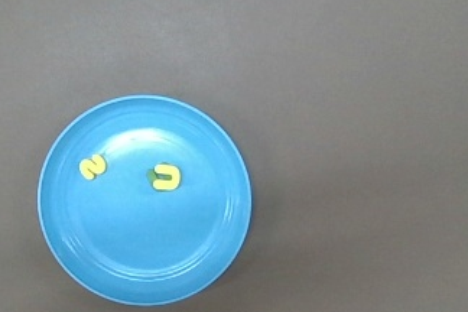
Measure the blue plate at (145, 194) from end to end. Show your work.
Real span ~ 19.8 cm
Edge pixels: (50, 248), (239, 153)
Span in the image = sqrt((239 - 50)**2 + (248 - 153)**2) = 212 px
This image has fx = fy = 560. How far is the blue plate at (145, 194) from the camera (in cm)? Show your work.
Depth = focal length * real span / span in the image = 560 * 19.8 / 212 = 52.3 cm
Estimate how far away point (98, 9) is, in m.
0.522
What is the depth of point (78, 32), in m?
0.524
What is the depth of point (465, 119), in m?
0.538
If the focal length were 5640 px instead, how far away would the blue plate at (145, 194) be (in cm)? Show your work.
Depth = focal length * real span / span in the image = 5640 * 19.8 / 212 = 526.8 cm
